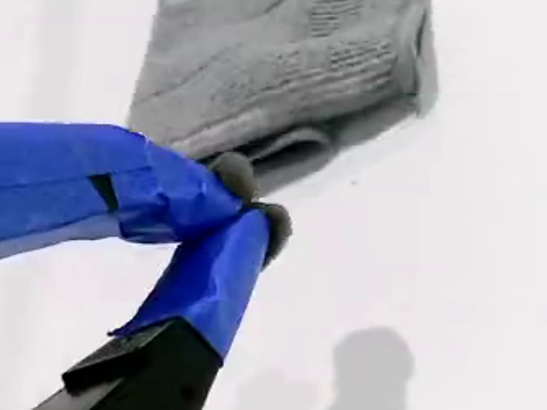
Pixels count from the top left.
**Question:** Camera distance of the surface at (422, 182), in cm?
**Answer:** Roughly 17.5cm.

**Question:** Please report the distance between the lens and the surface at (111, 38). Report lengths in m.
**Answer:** Roughly 0.317m.

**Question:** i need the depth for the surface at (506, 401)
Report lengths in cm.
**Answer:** Roughly 14.3cm.

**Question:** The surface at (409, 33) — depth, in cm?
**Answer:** Roughly 18.6cm.

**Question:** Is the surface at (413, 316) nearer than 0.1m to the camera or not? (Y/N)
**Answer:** N.

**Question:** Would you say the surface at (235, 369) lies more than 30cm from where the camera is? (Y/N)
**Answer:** N.

